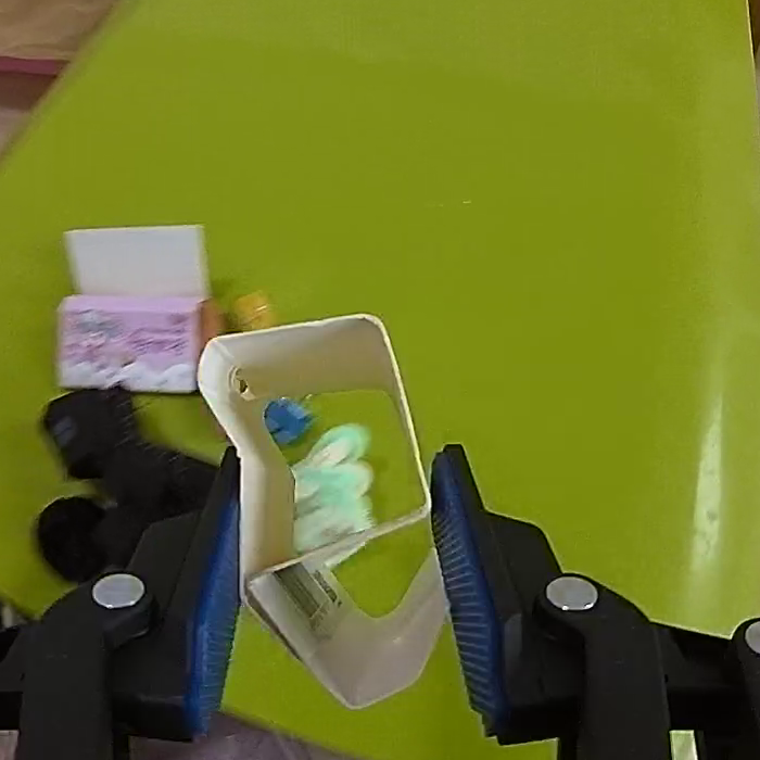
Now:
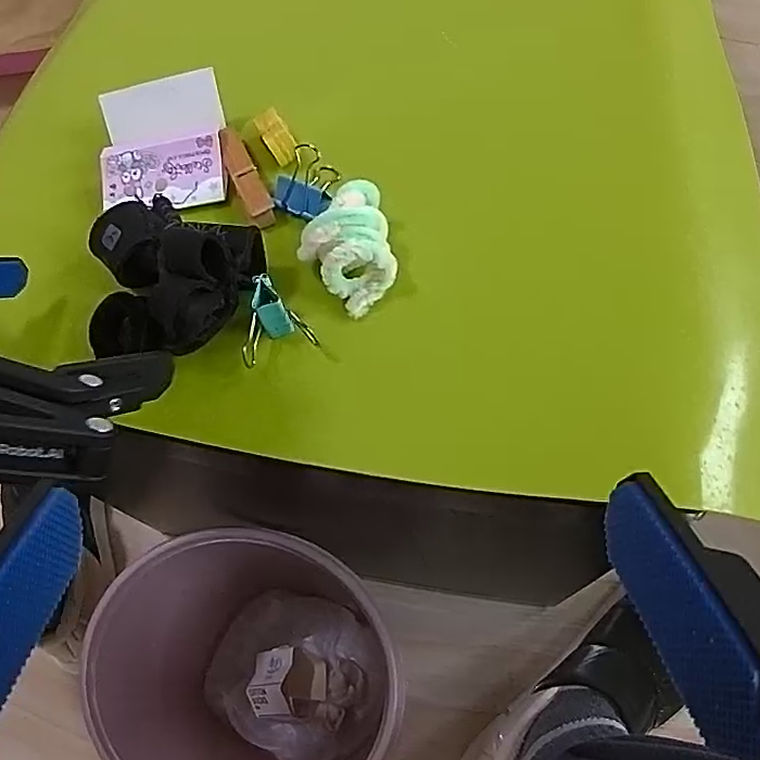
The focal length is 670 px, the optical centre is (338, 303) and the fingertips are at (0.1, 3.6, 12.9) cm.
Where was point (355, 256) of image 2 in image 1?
[327, 525]
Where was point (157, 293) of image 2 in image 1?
[106, 524]
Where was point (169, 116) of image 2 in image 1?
[145, 270]
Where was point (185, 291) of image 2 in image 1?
[136, 529]
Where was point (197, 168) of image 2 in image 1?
[167, 349]
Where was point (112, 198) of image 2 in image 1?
[70, 361]
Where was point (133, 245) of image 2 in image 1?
[86, 452]
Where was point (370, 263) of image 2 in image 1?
[343, 531]
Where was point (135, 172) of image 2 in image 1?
[98, 335]
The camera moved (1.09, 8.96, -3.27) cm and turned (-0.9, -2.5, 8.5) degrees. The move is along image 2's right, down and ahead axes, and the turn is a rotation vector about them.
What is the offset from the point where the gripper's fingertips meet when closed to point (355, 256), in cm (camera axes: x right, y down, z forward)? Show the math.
In image 1: (327, 525)
Lens distortion: small
Corrected for the turn = (327, 525) rotated by (0.9, 2.5, -8.5) degrees = (388, 511)
Shift in y = 511 - 256 = 255 px
Pixels from centre = 511 - 303 = 208 px
Depth = (focal length * move down - pixels from centre * move ahead) / shift = (670 * 8.96 - 208 * (-3.27)) / 255 = (6003.2 - (-680.16)) / 255 = 6683.36 / 255 = 26.2 cm
Right of the camera = (x - centre x) * depth / focal length = (355 - 338) * 26.2 / 670 = 0.7 cm
Down from the camera = (y - centre y) * depth / focal length = (256 - 303) * 26.2 / 670 = -1.8 cm
From the fingertips = (right, down, depth) - fingertips = (0.7, -1.8, 26.2) - (0.1, 3.6, 12.9) = (0.6, -5.4, 13.3) cm
If I closed now, would that point be between the fingertips? no
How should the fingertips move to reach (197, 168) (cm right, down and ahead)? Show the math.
In image 1: (167, 349)
Lens distortion: small
Corrected for the turn = (167, 349) rotated by (0.9, 2.5, -8.5) degrees = (206, 360)
Shift in y = 360 - 168 = 192 px
Pixels from centre = 360 - 303 = 57 px
Depth = (focal length * move down - pixels from centre * move ahead) / shift = (670 * 8.96 - 57 * (-3.27)) / 192 = (6003.2 - (-186.39)) / 192 = 6189.59 / 192 = 32.2 cm
Right of the camera ~ -7.0 cm
Down from the camera ~ -6.7 cm
From the fingertips = (right, down, depth) - fingertips = (-7.0, -6.7, 32.2) - (0.1, 3.6, 12.9) = (-7.1, -10.3, 19.3) cm
If I closed now, would that point be between the fingertips? no
